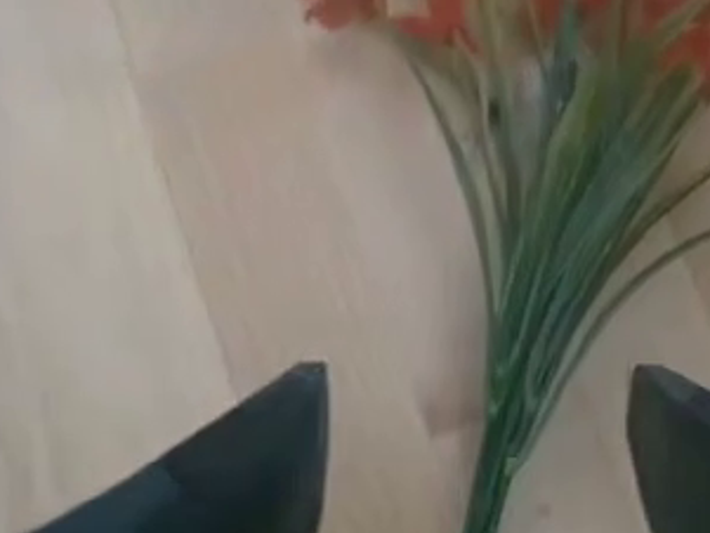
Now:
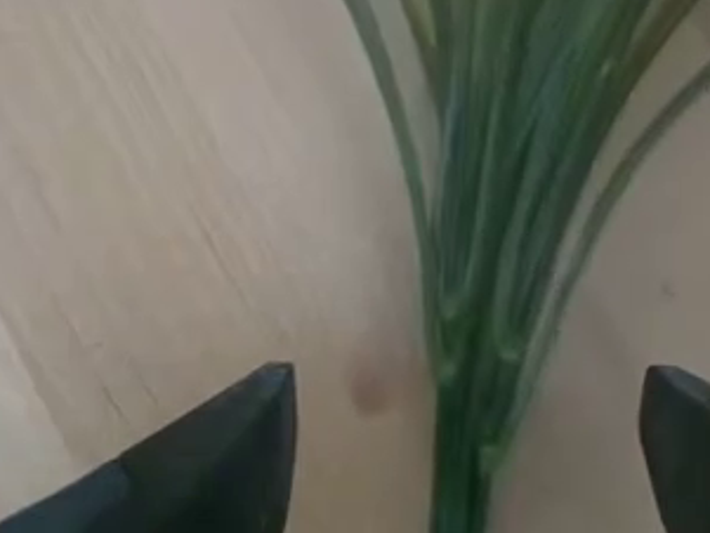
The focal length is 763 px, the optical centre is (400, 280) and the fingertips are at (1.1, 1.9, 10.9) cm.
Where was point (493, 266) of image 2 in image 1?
[529, 350]
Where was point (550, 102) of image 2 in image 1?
[572, 265]
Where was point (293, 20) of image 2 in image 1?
[423, 185]
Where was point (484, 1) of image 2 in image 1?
[540, 192]
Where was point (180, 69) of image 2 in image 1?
[349, 206]
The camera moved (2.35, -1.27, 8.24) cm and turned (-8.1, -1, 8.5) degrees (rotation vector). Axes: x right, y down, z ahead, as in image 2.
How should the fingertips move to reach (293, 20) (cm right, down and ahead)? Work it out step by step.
Same point in image 1: (423, 185)
Lens distortion: small
Without the rotation = (423, 185) rotated by (8.1, 1, -8.5) degrees = (414, 70)
Disparity in x = 414 - 293 = 121 px
Pixels from centre = 414 - 400 = 14 px
Depth = (focal length * move right - pixels from centre * move ahead) / disparity = (763 * 2.35 - 14 * 8.24) / 121 = (1793.05 - 115.36) / 121 = 1677.69 / 121 = 13.9 cm
Right of the camera = (x - centre x) * depth / focal length = (293 - 400) * 13.9 / 763 = -1.9 cm
Down from the camera = (y - centre y) * depth / focal length = (20 - 280) * 13.9 / 763 = -4.7 cm
Offset = (right, down, depth) - fingertips = (-1.9, -4.7, 13.9) - (1.1, 1.9, 10.9) = (-3.0, -6.6, 3.0) cm
Between the fingers? no
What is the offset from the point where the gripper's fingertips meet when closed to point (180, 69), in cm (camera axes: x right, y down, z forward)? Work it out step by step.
Same point in image 1: (349, 206)
Lens distortion: small
Without the rotation = (349, 206) rotated by (8.1, 1, -8.5) degrees = (343, 103)
Disparity in x = 343 - 180 = 163 px
Pixels from centre = 343 - 400 = -57 px
Depth = (focal length * move right - pixels from centre * move ahead) / disparity = (763 * 2.35 - (-57) * 8.24) / 163 = (1793.05 - (-469.68)) / 163 = 2262.73 / 163 = 13.9 cm
Right of the camera = (x - centre x) * depth / focal length = (180 - 400) * 13.9 / 763 = -4.0 cm
Down from the camera = (y - centre y) * depth / focal length = (69 - 280) * 13.9 / 763 = -3.8 cm
Offset = (right, down, depth) - fingertips = (-4.0, -3.8, 13.9) - (1.1, 1.9, 10.9) = (-5.1, -5.7, 3.0) cm
Between the fingers? no
